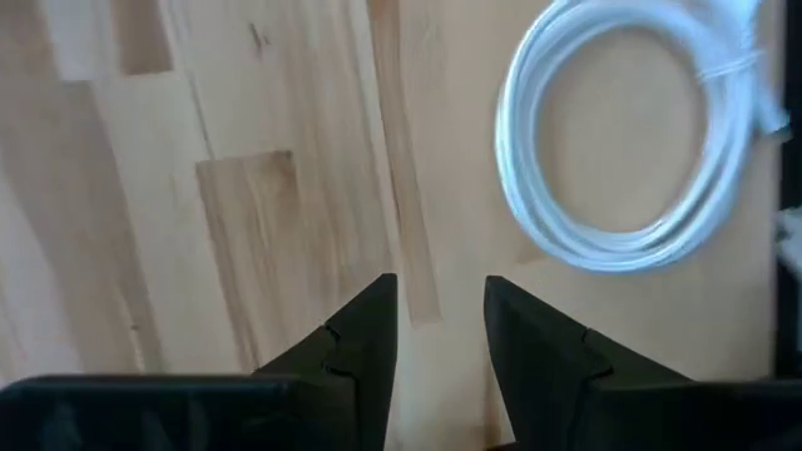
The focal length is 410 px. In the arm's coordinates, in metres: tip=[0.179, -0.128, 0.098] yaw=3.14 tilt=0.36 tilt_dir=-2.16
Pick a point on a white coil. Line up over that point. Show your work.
White coil: pixel (717, 39)
Spot straight below the gripper: (382, 256)
Offset right in the image ≈ 0.193 m
Offset up in the image ≈ 0.120 m
Image right, in the arm's axes = (cos(yaw), sin(yaw)) = (cos(3.14), sin(3.14)) = (-1.000, 0.002)
Image up, in the arm's axes = (-sin(yaw), cos(yaw)) = (-0.002, -1.000)
Move = offset right · image right + offset up · image up = 0.193 · (-1.000, 0.002) + 0.120 · (-0.002, -1.000) = (-0.193, -0.120) m
Target = tip + move = (0.179, -0.128) + (-0.193, -0.120) = (-0.014, -0.248) m
Distance to move = √((-0.193)² + (-0.120)²) = 0.227 m
Already lined up (within 0.02 m)? 0.227 ≥ 0.02, so no
